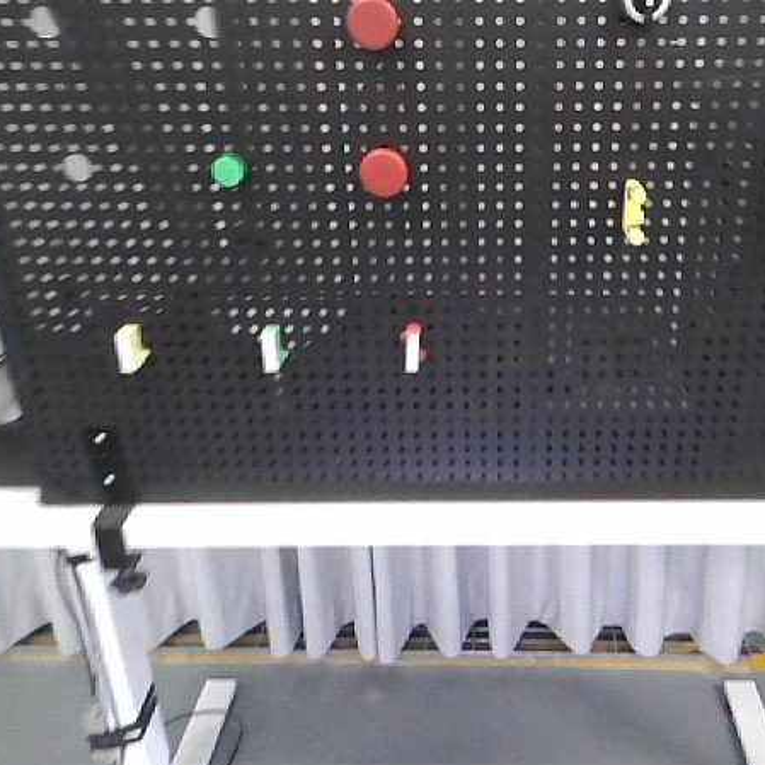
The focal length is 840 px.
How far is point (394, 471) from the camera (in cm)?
84.0
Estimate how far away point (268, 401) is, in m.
0.798
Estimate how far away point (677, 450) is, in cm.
82.2
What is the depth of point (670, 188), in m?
0.717
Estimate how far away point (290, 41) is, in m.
0.664
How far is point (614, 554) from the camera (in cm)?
179.3
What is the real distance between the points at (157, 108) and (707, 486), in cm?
60.7
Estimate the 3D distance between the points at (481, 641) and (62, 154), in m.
1.420
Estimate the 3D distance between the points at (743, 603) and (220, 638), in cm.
114.3
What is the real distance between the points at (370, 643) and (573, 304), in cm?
124.5
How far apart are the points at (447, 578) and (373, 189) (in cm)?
115.5
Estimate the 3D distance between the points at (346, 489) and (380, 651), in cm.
105.7
